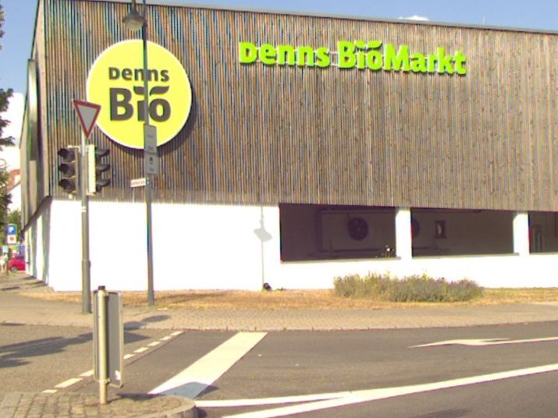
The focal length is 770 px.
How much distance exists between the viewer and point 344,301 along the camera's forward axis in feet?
59.9

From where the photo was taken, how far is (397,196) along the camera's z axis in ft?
82.2

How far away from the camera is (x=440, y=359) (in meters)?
9.89

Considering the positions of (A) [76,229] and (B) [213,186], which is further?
(B) [213,186]

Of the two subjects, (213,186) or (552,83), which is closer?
(213,186)

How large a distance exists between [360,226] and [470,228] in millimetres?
5757

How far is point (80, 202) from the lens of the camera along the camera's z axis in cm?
2179

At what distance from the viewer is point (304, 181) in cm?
2396

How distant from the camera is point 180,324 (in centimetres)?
1373

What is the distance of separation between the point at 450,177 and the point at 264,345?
52.1 ft

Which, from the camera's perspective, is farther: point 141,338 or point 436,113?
point 436,113

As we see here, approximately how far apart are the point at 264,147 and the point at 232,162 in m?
1.14

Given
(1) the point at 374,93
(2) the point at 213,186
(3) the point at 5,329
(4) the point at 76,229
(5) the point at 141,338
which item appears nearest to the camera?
(5) the point at 141,338

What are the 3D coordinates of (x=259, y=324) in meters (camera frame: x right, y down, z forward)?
(-0.35, 1.96, 13.64)

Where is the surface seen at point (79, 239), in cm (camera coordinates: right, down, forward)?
(-563, 85, 2172)

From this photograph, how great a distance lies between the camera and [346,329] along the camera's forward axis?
13439mm

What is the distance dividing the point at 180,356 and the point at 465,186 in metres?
17.7

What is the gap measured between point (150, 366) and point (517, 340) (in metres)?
5.97

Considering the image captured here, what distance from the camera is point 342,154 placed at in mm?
24412

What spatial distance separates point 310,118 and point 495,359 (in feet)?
48.8

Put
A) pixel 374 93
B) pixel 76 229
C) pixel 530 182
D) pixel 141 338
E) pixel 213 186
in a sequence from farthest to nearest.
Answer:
pixel 530 182
pixel 374 93
pixel 213 186
pixel 76 229
pixel 141 338

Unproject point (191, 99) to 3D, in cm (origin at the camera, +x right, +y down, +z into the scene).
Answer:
(-256, -307, 2264)

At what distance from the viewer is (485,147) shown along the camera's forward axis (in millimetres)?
26230
